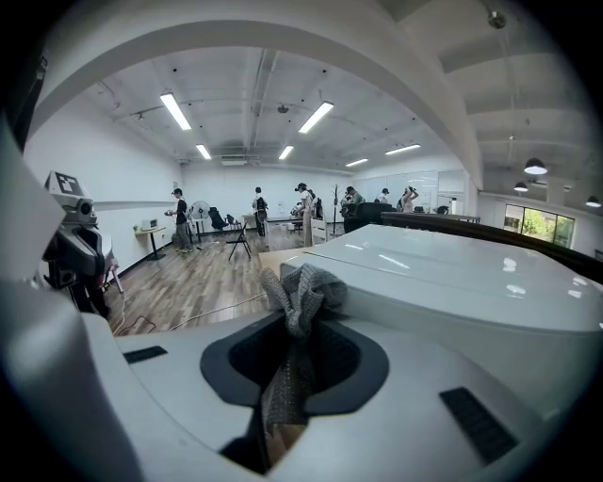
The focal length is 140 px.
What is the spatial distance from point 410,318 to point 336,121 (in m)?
4.58

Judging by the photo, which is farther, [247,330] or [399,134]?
[399,134]

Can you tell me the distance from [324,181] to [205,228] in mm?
4980

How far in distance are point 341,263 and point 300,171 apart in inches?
236.98

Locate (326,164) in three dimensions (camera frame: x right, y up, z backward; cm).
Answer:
(109.4, 311.7, -544.7)

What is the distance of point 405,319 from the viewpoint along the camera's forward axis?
0.07 metres

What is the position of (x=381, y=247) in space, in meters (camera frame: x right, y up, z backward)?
(0.098, -0.009, -0.158)

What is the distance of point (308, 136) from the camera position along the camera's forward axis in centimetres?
399.6

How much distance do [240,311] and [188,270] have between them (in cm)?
169.8

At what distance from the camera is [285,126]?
3.51 meters

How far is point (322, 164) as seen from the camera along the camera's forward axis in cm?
542.8

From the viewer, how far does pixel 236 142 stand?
406.8cm

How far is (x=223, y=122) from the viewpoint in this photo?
289.9cm

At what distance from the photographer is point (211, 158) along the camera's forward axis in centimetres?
401.0

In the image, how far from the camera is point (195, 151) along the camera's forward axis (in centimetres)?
384.2

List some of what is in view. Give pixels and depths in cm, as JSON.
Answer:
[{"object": "crumpled grey cloth", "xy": [301, 290], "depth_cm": 9.6}]

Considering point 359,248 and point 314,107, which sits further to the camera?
point 314,107

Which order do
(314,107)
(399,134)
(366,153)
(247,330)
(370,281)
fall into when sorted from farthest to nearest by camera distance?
1. (366,153)
2. (399,134)
3. (314,107)
4. (370,281)
5. (247,330)
